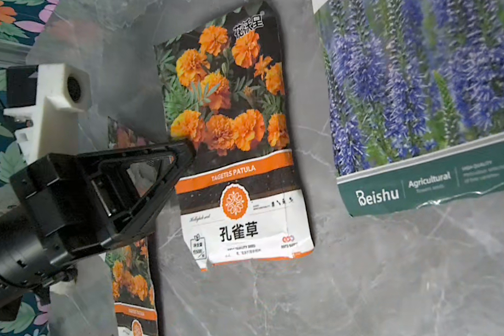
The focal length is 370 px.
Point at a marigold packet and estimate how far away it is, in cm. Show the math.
Location: (244, 218)
Edge pixels: (214, 20), (251, 259)
Size in the image = √((251 − 214)² + (259 − 20)²) = 242 px
True size ≈ 18.2 cm
Distance = focal length × true size ÷ size in the image = 370 × 18.2 ÷ 242 = 27.8 cm
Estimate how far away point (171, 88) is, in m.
0.328
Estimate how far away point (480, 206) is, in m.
0.182
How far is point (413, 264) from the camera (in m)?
0.205
